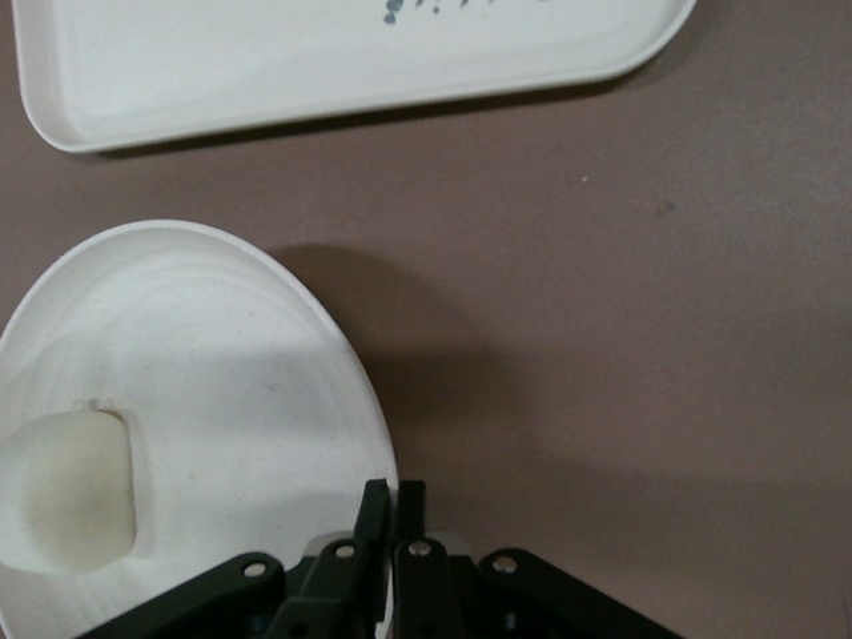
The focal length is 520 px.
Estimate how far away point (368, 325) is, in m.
0.218
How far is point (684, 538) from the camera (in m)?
0.190
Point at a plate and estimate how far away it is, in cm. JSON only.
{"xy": [226, 360], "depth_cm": 19.4}
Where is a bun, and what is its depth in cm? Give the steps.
Pixel: (64, 491)
Opposite edges: (67, 412), (67, 573)
Apparent size = 573 - 412 = 161 px
True size ≈ 5.9 cm
Depth = focal length * true size / apparent size = 520 * 5.9 / 161 = 19.1 cm
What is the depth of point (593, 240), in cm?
19.1
